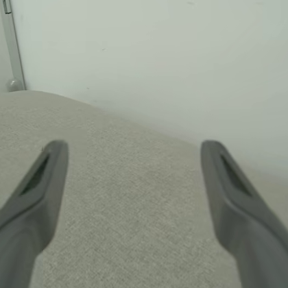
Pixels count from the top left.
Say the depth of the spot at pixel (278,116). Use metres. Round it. 0.54 metres
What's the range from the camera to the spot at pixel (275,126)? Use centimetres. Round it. 55 centimetres
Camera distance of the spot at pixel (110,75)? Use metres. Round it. 0.75 metres
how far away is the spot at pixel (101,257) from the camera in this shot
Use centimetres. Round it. 29 centimetres
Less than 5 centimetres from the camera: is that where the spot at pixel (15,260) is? No
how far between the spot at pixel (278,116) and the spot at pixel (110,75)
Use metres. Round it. 0.37 metres
